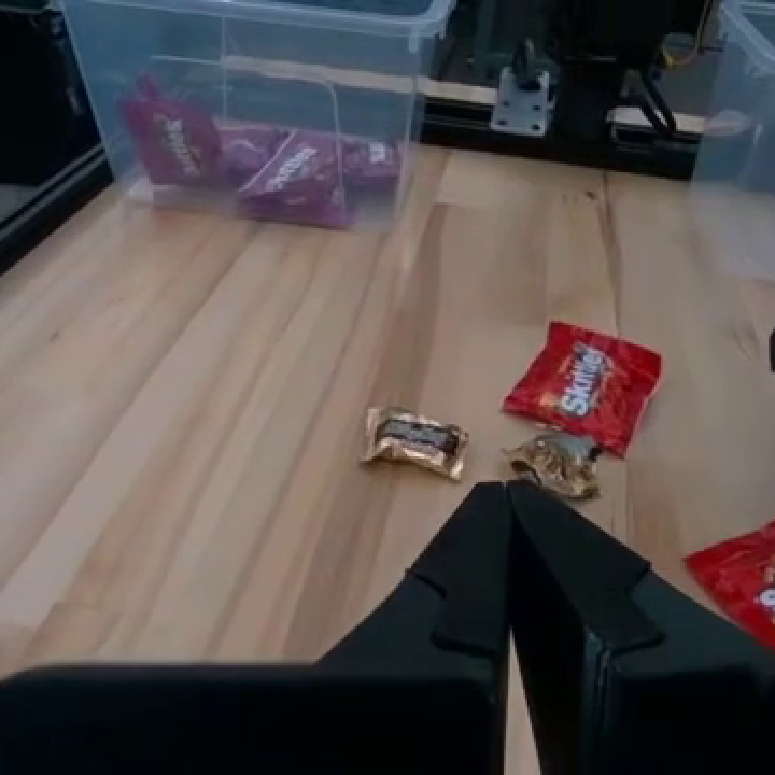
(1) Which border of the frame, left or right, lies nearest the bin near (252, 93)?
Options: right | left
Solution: left
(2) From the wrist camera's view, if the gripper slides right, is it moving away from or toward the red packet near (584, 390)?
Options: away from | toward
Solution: toward
